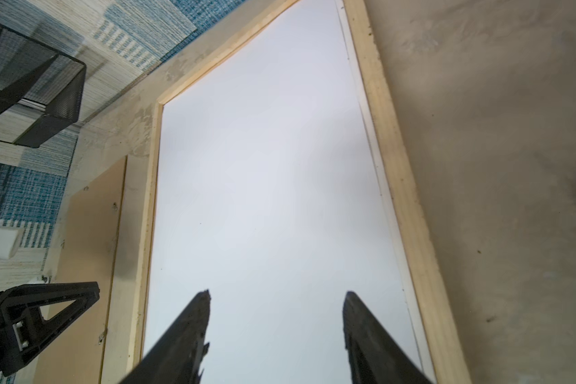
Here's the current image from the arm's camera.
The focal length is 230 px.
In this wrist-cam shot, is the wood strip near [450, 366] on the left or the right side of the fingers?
Right
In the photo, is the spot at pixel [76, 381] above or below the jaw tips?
Below
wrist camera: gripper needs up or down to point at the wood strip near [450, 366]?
Down
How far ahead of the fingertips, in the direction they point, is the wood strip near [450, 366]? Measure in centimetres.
Roughly 0.6 centimeters
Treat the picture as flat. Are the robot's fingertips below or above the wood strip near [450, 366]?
Above
